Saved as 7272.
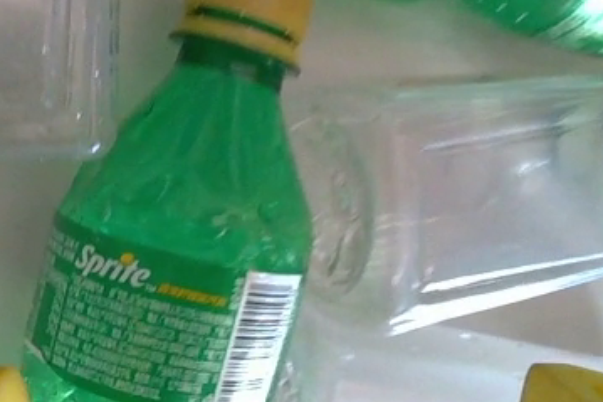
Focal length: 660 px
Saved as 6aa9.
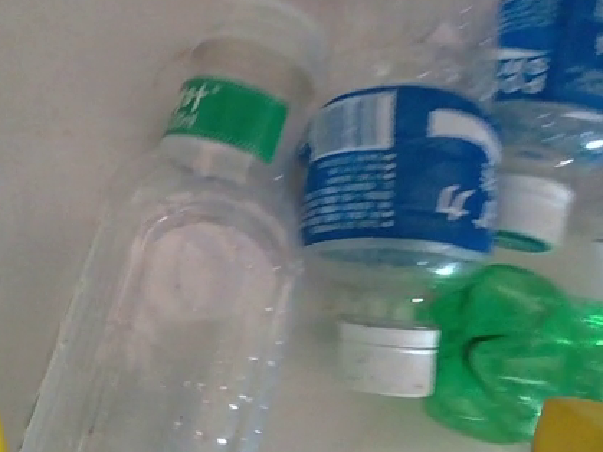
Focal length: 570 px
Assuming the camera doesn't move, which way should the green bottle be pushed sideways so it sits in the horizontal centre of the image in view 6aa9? Left.
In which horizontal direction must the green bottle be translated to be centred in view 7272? Right.
